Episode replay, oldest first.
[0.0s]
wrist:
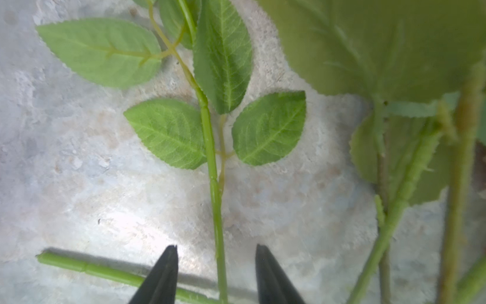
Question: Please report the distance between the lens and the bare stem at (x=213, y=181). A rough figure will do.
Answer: 0.12 meters

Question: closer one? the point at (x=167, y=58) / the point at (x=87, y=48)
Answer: The point at (x=87, y=48)

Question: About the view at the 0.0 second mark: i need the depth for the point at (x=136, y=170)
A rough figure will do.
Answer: 0.11 meters

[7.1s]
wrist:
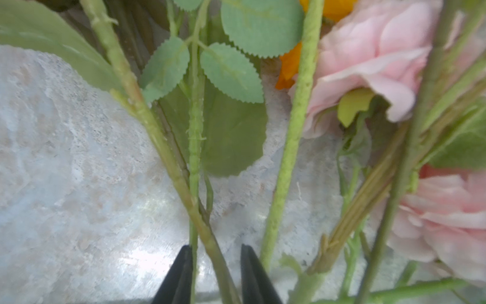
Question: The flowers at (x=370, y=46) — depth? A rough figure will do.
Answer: 0.08 meters

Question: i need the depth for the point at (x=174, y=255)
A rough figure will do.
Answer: 0.12 meters

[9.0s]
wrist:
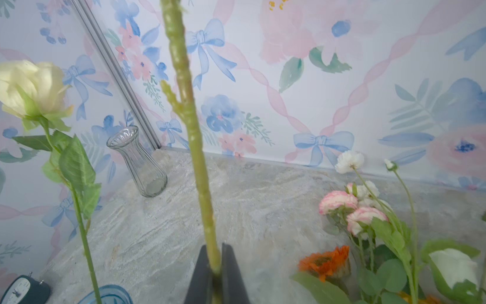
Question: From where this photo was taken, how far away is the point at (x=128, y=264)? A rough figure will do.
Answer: 0.48 meters

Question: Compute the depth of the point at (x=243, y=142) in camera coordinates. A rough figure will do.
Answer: 0.68 meters

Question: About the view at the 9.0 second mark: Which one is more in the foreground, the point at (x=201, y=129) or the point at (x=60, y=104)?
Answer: The point at (x=60, y=104)

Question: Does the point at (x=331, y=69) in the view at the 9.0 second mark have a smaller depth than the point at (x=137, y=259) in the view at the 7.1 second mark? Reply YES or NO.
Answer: NO

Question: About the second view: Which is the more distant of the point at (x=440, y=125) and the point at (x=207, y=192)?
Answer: The point at (x=207, y=192)

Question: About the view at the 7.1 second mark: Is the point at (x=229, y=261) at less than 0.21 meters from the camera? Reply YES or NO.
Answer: YES

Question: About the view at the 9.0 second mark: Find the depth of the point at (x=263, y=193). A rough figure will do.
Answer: 0.56 meters

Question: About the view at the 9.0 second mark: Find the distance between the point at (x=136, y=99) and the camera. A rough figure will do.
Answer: 0.75 meters

